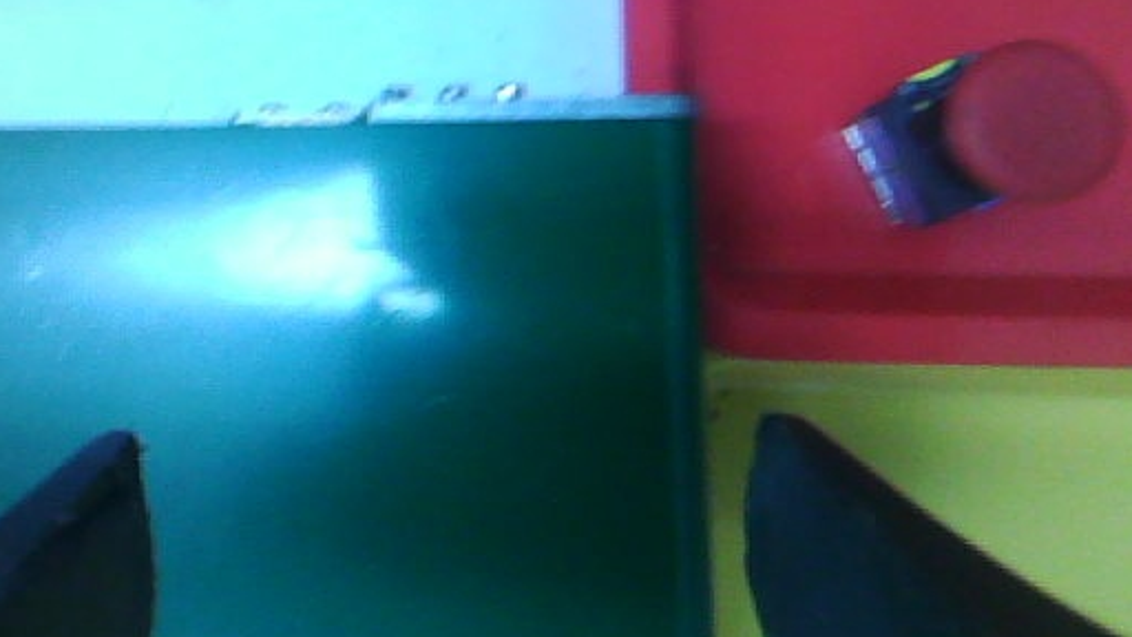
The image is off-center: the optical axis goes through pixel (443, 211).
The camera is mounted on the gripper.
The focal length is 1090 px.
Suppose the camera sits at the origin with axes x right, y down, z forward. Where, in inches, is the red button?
(5.2, -0.8, 9.8)
